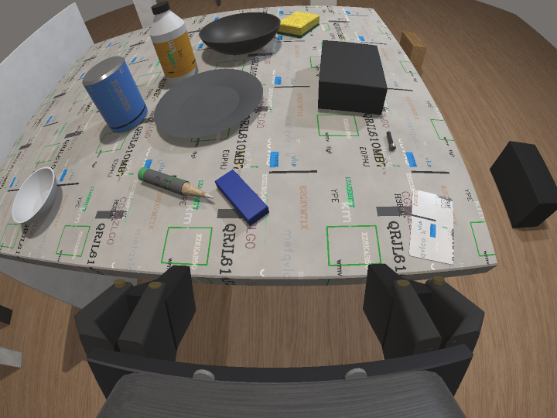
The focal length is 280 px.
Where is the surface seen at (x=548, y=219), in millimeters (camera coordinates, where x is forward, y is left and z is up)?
(1023, -1473, -57)

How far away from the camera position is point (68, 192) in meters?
0.346

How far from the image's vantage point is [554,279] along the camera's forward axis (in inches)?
33.90

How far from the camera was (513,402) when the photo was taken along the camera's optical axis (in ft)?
2.104

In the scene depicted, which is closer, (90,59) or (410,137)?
(410,137)

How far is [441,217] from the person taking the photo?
283 mm

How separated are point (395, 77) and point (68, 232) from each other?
57.4cm

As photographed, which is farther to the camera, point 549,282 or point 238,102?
point 549,282

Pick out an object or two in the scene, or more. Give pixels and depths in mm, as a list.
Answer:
- plate [208,103]: 407 mm
- block [242,197]: 299 mm
- bolt [391,142]: 336 mm
- bowl [35,197]: 341 mm
- card [432,227]: 278 mm
- can [115,94]: 338 mm

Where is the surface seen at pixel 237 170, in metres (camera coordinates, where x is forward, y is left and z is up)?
(0.337, 0.051, 0.047)

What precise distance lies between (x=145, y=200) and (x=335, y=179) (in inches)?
9.22

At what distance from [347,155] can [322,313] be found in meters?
0.751

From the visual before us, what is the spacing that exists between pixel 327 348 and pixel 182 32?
978 mm

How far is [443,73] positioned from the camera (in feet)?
5.502

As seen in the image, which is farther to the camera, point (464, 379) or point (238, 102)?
point (464, 379)

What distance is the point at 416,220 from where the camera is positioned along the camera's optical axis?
284 mm

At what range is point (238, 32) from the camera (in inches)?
20.76

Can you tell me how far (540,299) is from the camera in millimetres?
834
